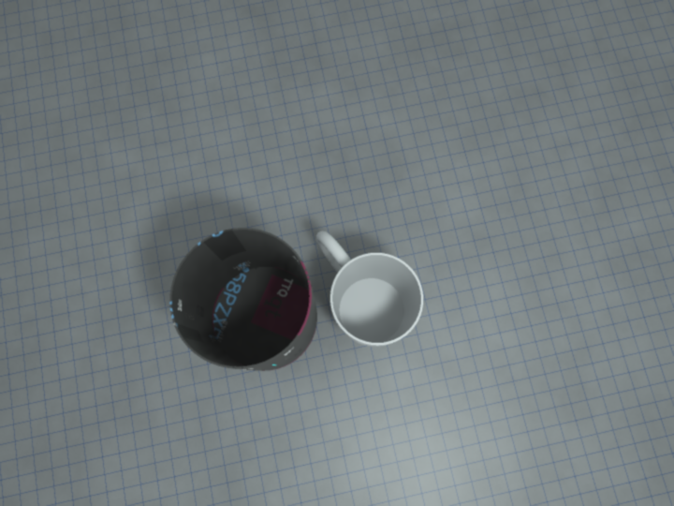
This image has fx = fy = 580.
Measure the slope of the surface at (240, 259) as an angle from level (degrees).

89 deg

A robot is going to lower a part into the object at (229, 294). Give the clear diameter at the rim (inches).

3.7 in

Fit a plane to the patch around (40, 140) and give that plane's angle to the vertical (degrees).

90 deg

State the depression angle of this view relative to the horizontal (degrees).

77 deg

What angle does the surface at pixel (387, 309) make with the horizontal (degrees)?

0 deg

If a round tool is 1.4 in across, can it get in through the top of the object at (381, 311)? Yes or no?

yes

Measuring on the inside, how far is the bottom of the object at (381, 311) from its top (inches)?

2.9 in

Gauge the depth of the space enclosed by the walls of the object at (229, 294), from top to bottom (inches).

5.0 in

